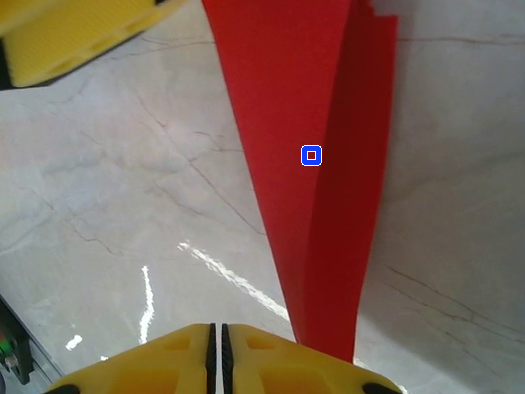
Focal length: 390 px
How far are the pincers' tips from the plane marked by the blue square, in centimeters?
4.9

